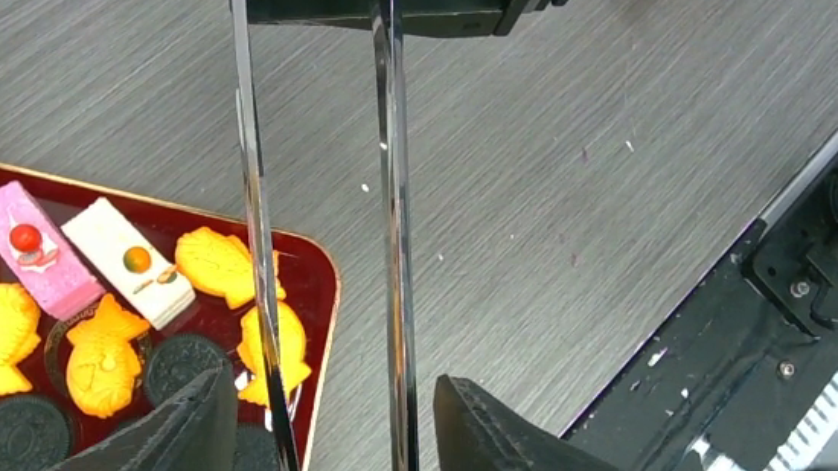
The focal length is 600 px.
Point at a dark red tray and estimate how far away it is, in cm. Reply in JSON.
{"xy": [308, 273], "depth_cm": 33.9}
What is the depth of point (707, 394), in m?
0.378
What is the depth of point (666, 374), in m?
0.376
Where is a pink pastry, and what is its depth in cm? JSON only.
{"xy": [26, 240], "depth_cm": 27.8}
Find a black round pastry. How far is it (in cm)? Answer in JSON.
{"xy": [23, 438], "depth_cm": 29.4}
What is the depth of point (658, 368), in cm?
37.6
